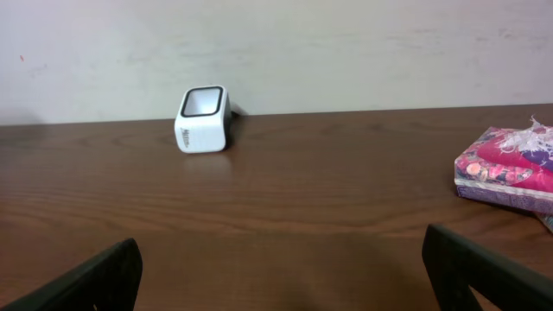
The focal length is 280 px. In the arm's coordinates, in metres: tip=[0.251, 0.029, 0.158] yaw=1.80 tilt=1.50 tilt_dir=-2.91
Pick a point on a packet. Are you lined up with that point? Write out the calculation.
Packet: at (510, 168)
Going straight down, the gripper lands: below the image
Offset right in the image ≈ 0.239 m
Offset up in the image ≈ 0.183 m
Image right, in the arm's axes = (cos(yaw), sin(yaw)) = (cos(1.80), sin(1.80)) = (-0.227, 0.974)
Image up, in the arm's axes = (-sin(yaw), cos(yaw)) = (-0.974, -0.227)
Move = offset right · image right + offset up · image up = 0.239 · (-0.227, 0.974) + 0.183 · (-0.974, -0.227) = (-0.232, 0.191) m
Target = tip + move = (0.251, 0.029) + (-0.232, 0.191) = (0.019, 0.220) m
Distance to move = √((-0.232)² + 0.191²) = 0.301 m
Lined up (within 0.02 m)? 0.301 ≥ 0.02, so no
